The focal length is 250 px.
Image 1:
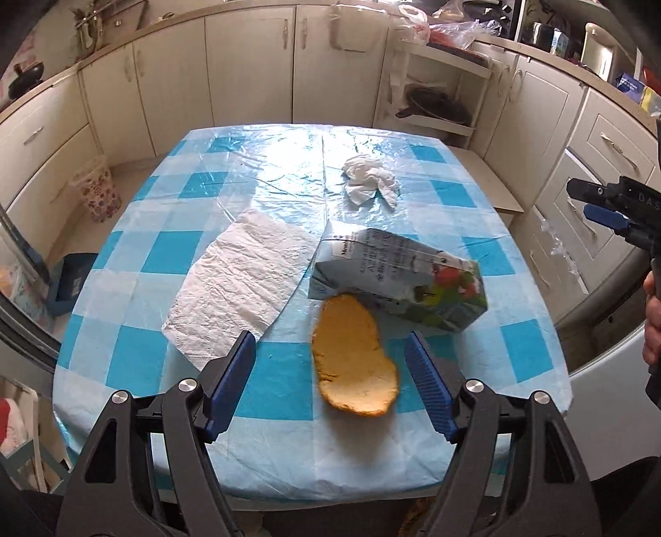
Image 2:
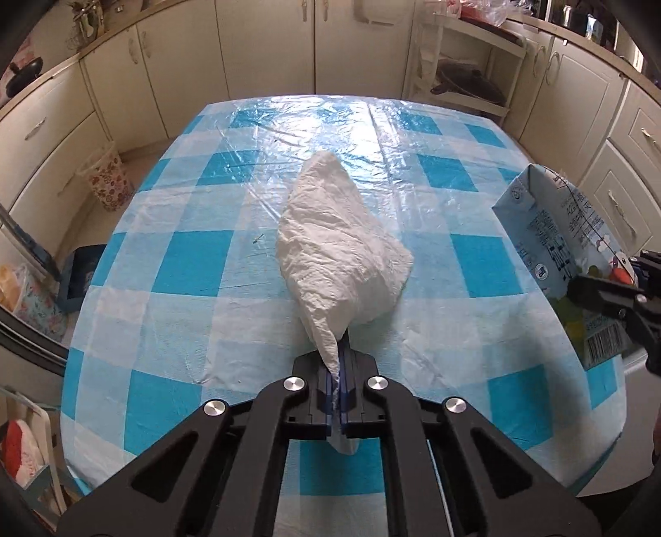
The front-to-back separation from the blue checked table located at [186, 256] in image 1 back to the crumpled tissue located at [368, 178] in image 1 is 74 mm.
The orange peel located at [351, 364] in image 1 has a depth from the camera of 160 mm.
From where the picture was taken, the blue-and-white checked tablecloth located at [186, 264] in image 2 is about 160 mm away.
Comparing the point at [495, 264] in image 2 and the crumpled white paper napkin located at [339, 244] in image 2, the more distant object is the point at [495, 264] in image 2.
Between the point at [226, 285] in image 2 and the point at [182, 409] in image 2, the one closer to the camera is the point at [182, 409] in image 2.
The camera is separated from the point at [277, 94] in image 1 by 877 mm.
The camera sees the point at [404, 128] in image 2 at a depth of 271 mm.
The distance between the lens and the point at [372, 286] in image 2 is 116 mm.
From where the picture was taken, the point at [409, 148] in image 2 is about 246 mm away.
